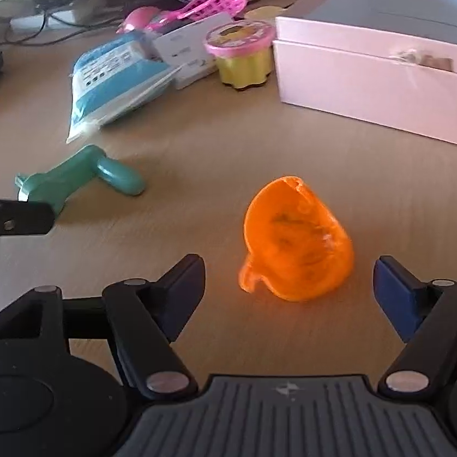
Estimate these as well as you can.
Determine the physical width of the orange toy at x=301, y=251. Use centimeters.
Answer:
4.8
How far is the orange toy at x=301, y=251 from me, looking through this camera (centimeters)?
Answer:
17.6
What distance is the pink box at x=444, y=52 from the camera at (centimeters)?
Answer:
21.4
